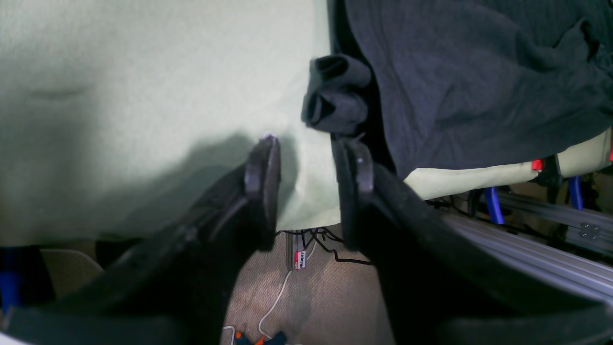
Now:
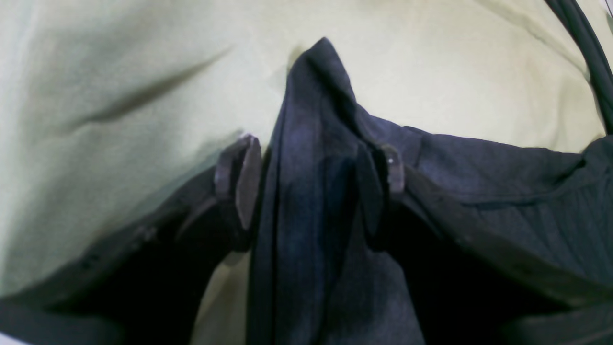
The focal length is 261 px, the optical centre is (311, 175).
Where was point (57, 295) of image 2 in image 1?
on the gripper
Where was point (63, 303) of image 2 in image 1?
on the gripper
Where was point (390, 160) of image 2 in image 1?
on the gripper
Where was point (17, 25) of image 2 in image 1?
out of view
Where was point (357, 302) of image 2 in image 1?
out of view
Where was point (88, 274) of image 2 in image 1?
on the gripper
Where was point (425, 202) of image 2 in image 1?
on the gripper
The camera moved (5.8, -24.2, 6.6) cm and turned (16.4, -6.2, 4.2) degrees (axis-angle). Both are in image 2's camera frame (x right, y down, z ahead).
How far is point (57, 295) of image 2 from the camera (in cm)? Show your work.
Match in image 1: it moves with the camera, so can't triangulate
Depth ≈ 4.6 cm
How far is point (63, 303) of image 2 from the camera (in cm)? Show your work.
Match in image 1: it moves with the camera, so can't triangulate
Depth ≈ 4.5 cm
